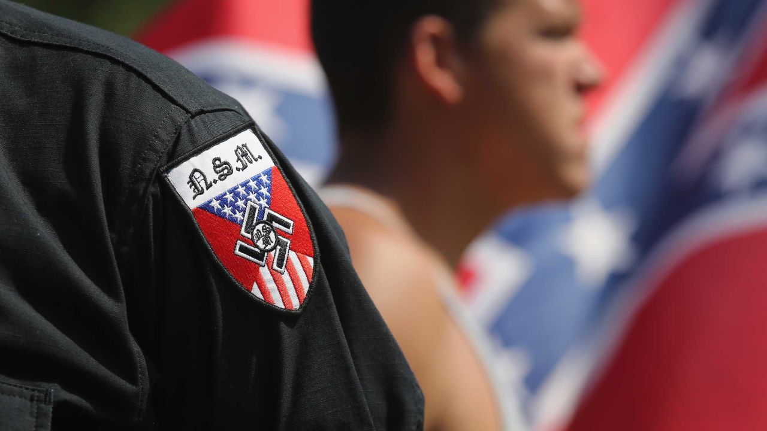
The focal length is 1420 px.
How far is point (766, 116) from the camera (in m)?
2.306
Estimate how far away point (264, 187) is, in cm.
115.1
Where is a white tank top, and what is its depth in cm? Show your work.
Position in the image: (444, 290)
Edge pixels: (338, 184), (527, 428)
Span in the image = √((527 − 338)² + (428 − 184)²) = 309 px
Actual span ≈ 36.0 cm
Depth = focal length × actual span / span in the image = 1420 × 36.0 / 309 = 165.4 cm
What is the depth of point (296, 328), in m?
1.137
